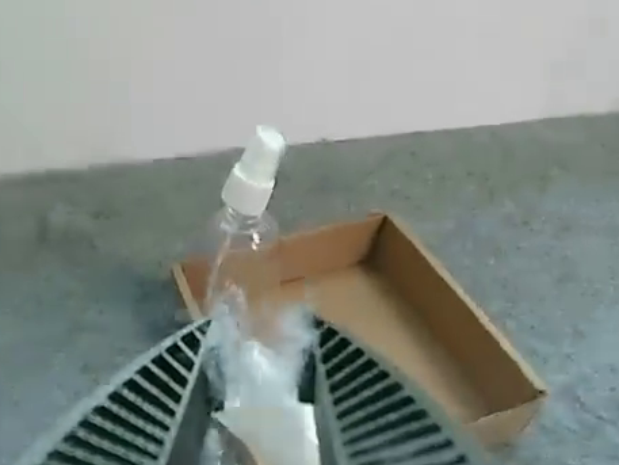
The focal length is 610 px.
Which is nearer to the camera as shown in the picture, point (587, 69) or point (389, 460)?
point (389, 460)

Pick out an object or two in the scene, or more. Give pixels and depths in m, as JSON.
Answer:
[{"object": "cardboard box", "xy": [465, 330], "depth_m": 0.361}]

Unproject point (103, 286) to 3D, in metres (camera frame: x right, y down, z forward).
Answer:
(-0.135, 0.036, 0.393)

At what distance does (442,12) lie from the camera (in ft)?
1.67

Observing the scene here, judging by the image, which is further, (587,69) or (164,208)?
(587,69)

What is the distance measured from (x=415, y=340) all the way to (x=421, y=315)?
20mm

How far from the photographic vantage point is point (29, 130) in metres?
0.46

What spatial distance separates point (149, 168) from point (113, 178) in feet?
0.10

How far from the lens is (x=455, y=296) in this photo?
14.29 inches

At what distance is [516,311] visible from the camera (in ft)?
1.34

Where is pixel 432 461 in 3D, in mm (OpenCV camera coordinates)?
(17, 32, 87)

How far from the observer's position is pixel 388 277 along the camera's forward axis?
0.42 m

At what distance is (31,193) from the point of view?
0.46 m

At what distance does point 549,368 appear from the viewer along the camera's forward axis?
0.38 m

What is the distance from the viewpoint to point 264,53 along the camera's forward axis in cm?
48.0

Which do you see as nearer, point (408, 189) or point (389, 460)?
point (389, 460)

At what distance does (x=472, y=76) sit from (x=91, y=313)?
38.4cm

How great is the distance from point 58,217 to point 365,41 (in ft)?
0.91
